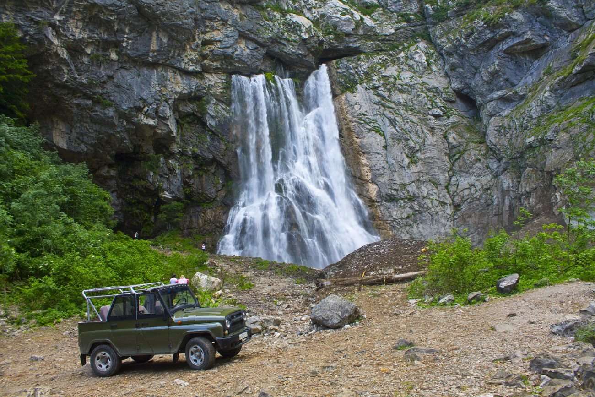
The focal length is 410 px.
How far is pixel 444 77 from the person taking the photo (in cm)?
3444

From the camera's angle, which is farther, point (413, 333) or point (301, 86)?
point (301, 86)

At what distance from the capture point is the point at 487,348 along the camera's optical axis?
5.94 metres

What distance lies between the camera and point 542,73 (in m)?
29.0

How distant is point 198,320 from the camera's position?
23.3ft

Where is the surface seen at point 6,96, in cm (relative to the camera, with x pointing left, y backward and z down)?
(1521, -2123, -533)

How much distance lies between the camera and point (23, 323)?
1060 centimetres

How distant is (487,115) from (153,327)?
31.1m

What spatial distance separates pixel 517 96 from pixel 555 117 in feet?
14.0

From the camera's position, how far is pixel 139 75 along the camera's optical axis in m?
26.5

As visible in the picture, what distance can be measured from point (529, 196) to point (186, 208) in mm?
23510

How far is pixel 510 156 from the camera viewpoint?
2888cm

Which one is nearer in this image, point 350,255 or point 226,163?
point 350,255

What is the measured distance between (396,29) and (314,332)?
1311 inches

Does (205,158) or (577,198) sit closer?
(577,198)

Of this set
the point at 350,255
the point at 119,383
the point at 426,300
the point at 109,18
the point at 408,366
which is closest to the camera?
the point at 408,366

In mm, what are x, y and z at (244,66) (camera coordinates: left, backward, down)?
(4080, -31125, -10087)

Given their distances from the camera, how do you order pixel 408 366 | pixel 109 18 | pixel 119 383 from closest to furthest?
pixel 408 366 → pixel 119 383 → pixel 109 18

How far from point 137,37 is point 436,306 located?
79.4ft

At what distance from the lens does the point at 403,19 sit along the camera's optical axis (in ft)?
119

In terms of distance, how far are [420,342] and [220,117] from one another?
2601cm

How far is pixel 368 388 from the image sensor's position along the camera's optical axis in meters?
4.86

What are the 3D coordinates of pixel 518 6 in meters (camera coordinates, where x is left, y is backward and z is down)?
(-16.34, -30.03, -14.16)
